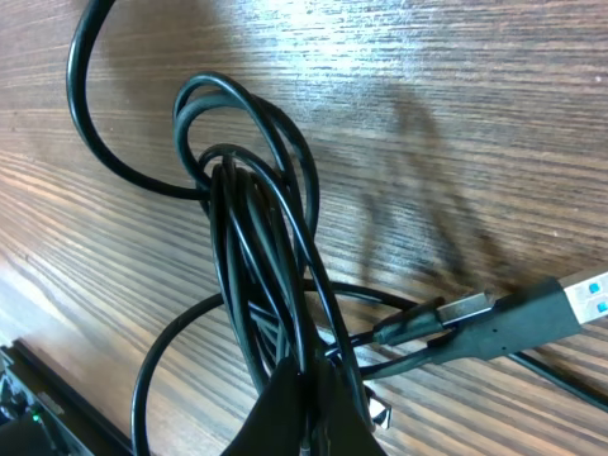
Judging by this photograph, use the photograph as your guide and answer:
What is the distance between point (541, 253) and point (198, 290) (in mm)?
161

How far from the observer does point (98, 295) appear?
0.297m

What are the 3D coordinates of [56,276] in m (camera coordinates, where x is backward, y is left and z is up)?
(-0.340, 0.205, -0.040)

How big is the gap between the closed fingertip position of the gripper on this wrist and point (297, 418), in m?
0.029

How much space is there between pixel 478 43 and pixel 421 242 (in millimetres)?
58

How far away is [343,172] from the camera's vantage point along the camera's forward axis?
0.139m

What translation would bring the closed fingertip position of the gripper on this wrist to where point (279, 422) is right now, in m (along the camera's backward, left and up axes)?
(0.031, 0.004, 0.004)

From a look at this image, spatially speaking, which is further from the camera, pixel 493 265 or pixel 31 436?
pixel 31 436

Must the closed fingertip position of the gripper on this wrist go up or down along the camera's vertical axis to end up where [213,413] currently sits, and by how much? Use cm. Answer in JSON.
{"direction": "down", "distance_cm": 7.5}

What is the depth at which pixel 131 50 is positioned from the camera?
190 mm

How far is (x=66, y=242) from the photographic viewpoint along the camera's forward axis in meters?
0.306

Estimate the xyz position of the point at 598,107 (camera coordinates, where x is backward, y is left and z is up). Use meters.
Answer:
(-0.092, -0.067, 0.027)

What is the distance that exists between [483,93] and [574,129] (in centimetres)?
2.3

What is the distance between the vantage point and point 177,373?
256mm

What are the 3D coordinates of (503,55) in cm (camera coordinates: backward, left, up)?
(-10.0, -4.9, 4.3)

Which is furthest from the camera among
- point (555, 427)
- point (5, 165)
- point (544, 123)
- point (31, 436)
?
point (31, 436)

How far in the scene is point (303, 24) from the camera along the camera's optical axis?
0.432ft

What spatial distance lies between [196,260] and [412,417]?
122 mm

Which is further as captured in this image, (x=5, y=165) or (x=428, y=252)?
(x=5, y=165)

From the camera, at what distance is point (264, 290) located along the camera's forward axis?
104mm

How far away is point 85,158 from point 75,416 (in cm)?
25.4

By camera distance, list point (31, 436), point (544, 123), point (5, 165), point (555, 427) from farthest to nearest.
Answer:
point (31, 436) → point (5, 165) → point (555, 427) → point (544, 123)

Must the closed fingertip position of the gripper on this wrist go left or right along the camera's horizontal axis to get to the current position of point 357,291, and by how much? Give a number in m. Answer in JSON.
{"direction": "right", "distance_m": 0.018}

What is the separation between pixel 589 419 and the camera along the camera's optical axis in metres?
0.113

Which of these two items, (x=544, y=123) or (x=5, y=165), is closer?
(x=544, y=123)

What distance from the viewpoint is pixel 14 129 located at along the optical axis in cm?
30.5

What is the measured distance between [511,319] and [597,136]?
0.164 ft
